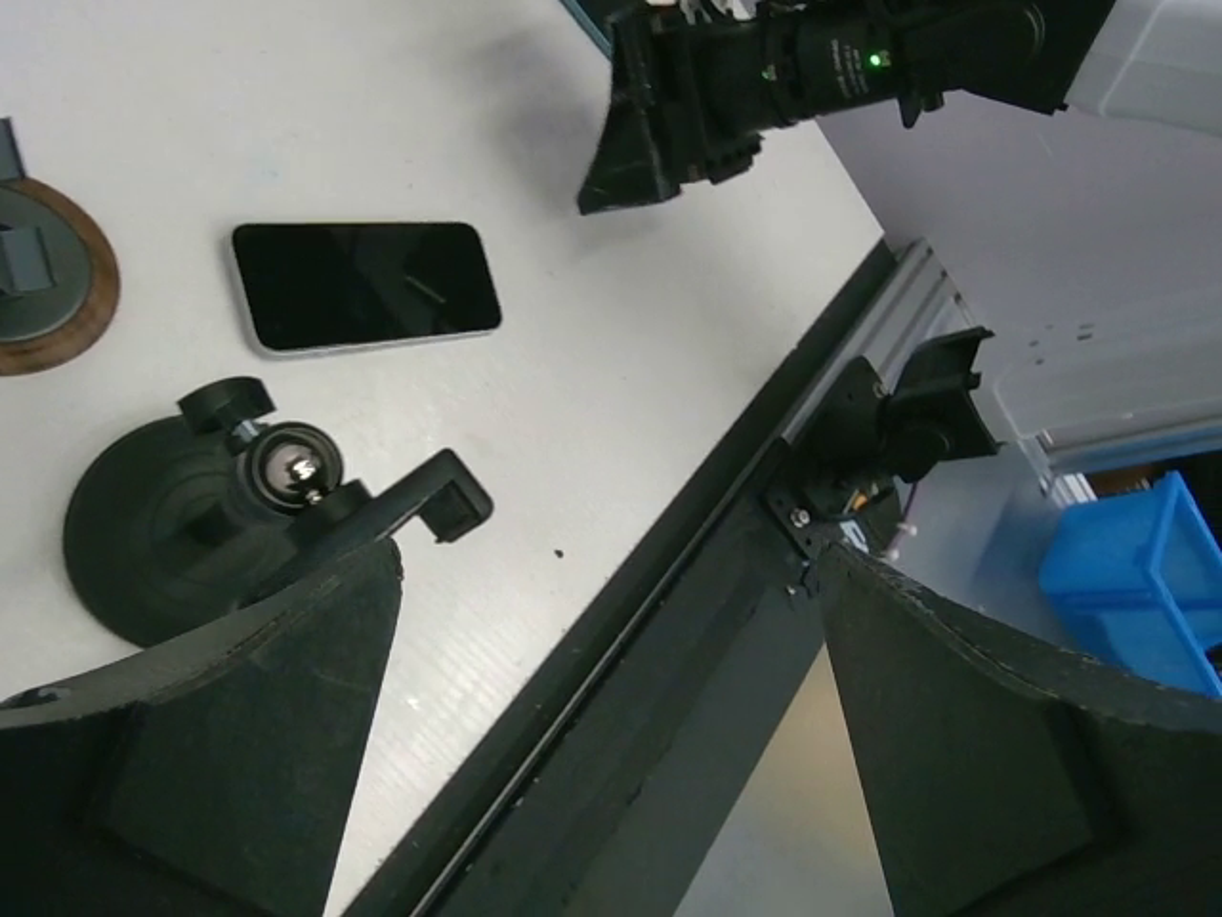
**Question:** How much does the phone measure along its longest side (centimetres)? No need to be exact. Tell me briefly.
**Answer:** Along its longest axis, the phone measures 14 cm.

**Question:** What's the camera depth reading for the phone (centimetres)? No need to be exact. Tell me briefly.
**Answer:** The phone is at a depth of 40 cm.

